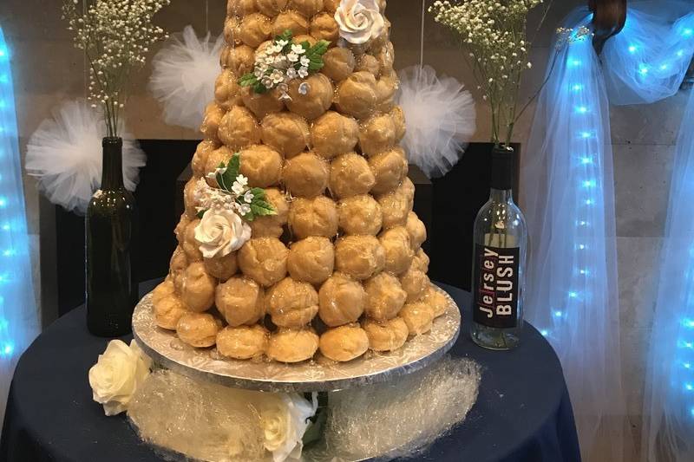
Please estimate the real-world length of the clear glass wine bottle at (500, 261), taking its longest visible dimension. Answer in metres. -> Roughly 0.31 meters
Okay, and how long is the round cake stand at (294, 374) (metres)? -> Roughly 0.37 meters
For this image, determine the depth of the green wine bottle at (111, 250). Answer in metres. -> Roughly 1.54 meters
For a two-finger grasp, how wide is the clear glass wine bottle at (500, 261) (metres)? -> Roughly 0.08 meters
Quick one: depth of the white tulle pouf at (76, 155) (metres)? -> Roughly 1.97 meters
